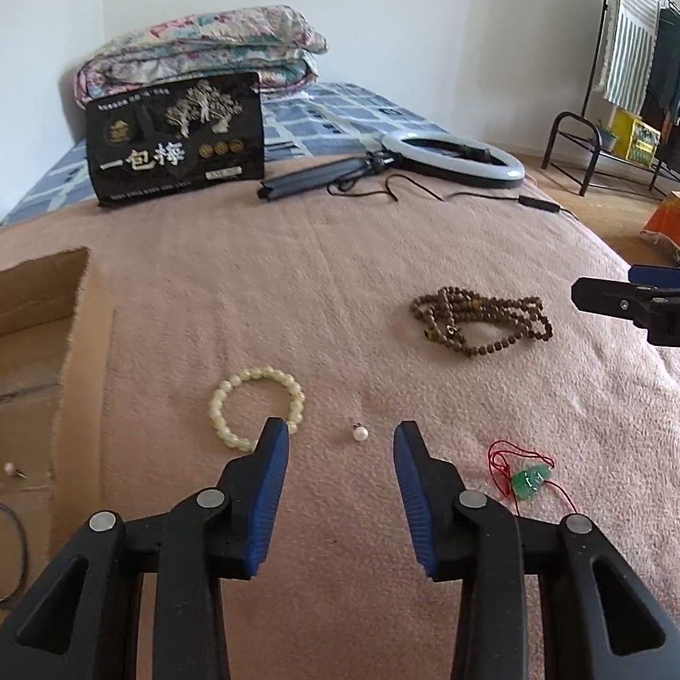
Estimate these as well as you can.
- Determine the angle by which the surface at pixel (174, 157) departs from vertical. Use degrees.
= 24
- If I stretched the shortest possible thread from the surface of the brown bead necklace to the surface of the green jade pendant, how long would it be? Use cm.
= 9.1
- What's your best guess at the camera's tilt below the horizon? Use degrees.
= 47
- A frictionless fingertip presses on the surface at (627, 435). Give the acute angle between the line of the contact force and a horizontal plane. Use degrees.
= 90
